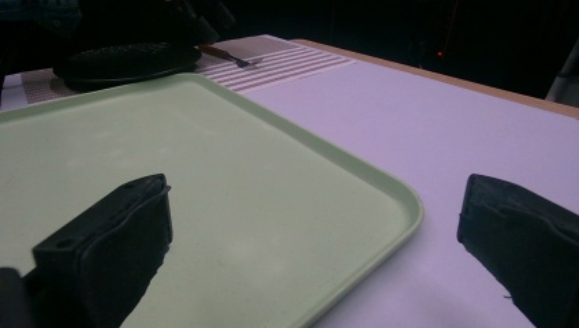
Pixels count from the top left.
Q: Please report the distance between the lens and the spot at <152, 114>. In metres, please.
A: 0.331
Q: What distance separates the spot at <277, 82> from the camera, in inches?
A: 16.6
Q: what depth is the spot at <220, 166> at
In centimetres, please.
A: 24.7
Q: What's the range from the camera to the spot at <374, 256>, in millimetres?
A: 171
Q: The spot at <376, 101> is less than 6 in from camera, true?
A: nope
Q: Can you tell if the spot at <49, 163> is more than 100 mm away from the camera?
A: yep
